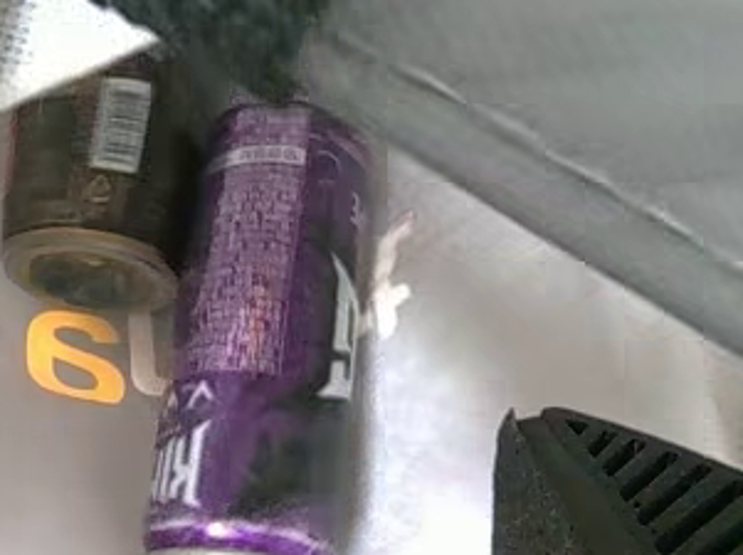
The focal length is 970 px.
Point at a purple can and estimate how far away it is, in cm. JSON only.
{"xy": [265, 344], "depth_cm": 28.2}
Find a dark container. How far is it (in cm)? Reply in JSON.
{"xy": [90, 196], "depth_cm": 31.2}
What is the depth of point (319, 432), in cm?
28.0
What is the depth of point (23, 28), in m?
0.103
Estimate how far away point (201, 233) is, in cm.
30.8
